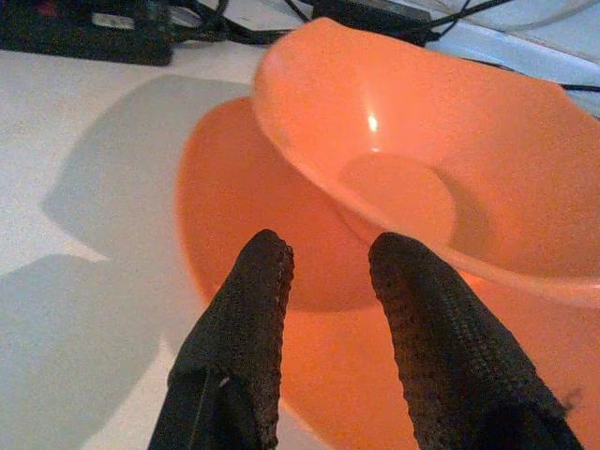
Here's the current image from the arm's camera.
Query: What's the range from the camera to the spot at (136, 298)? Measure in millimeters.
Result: That's 150 mm.
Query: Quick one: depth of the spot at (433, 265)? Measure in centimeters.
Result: That's 7.9 cm.
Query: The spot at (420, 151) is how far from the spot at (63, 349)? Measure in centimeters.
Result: ~20.5 cm
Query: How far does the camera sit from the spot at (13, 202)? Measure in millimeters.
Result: About 169 mm.
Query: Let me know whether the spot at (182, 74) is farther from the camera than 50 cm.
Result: Nope
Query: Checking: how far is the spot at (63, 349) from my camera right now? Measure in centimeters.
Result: Approximately 13.2 cm.
